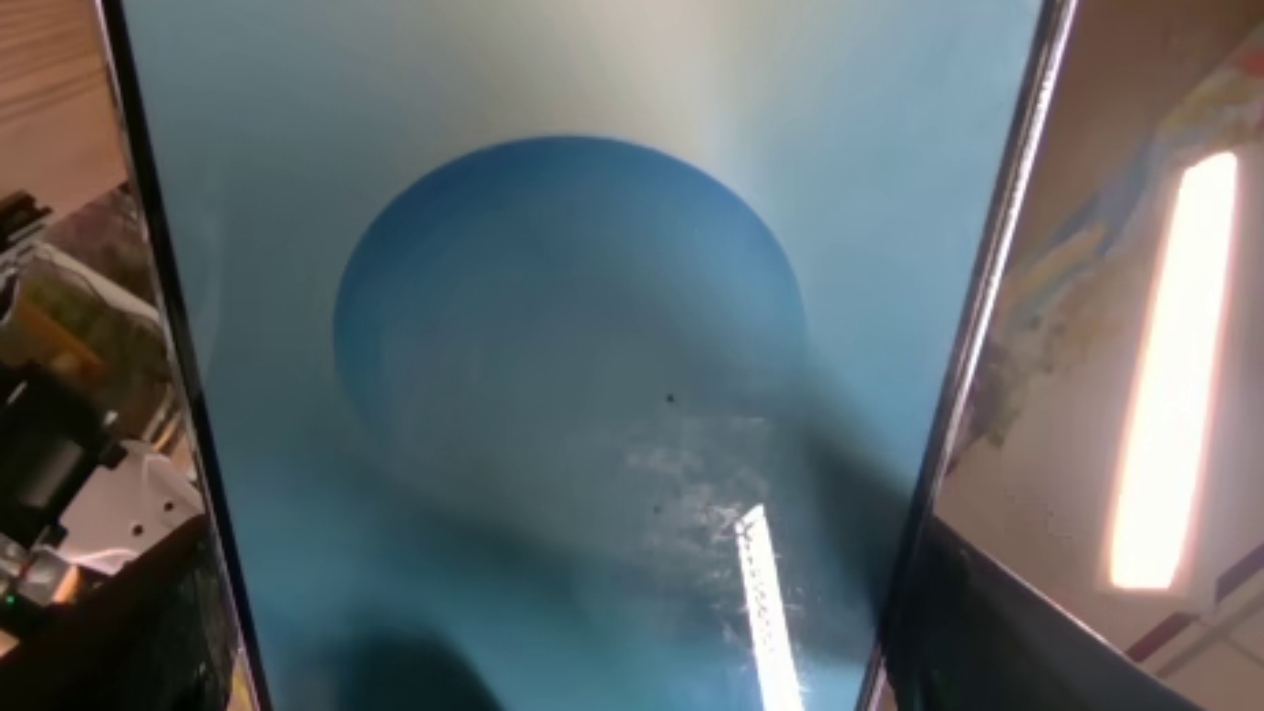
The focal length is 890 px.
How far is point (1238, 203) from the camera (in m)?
2.246
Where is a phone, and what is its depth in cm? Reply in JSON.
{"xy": [586, 28], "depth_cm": 6.9}
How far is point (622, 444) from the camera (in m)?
0.085
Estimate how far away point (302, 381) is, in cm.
8.3
